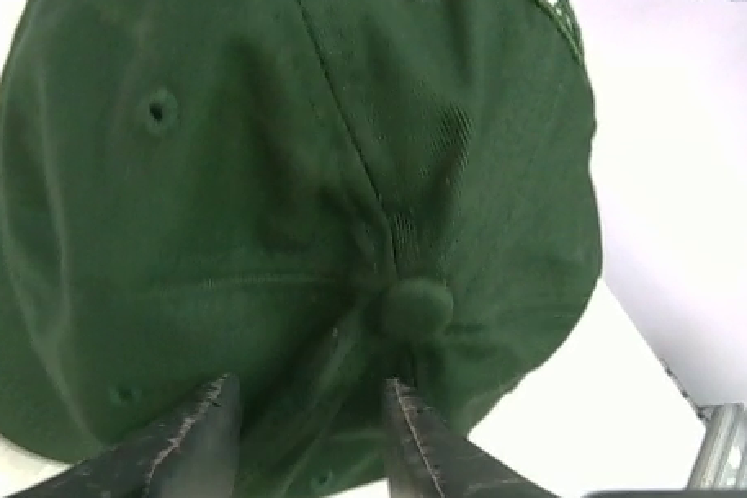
If you walked around to the far side and faced the camera, would the top button located at (415,306) be on your left or right relative to the green cap located at (281,160)?
left
Suppose you tipped the photo onto its side so its top edge faced right. Which of the top button located at (415,306) or the green cap located at (281,160) would sit nearer the left edge?
the top button
